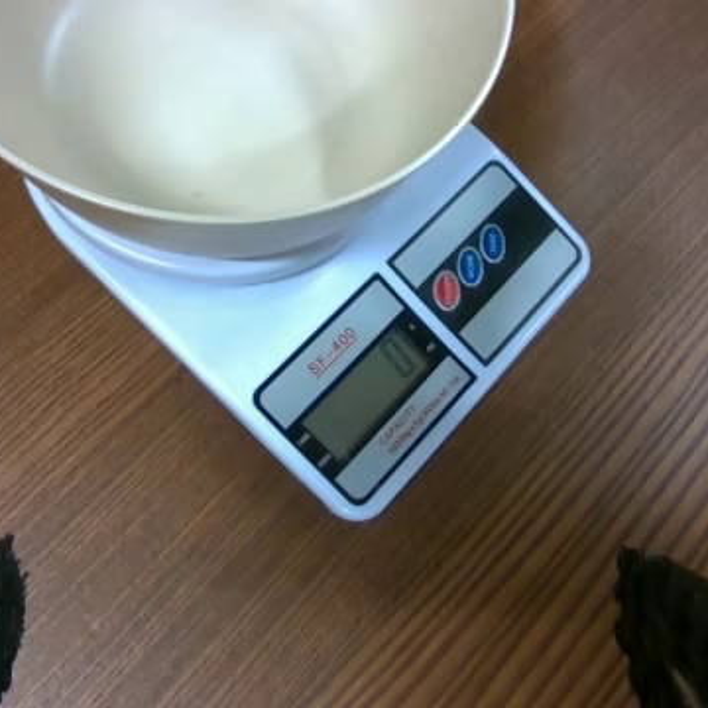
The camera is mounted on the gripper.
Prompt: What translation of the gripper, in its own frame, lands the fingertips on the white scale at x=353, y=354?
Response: 0.7 centimeters right, 3.1 centimeters down, 14.0 centimeters forward.

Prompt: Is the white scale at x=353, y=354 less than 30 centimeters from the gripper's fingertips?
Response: Yes.

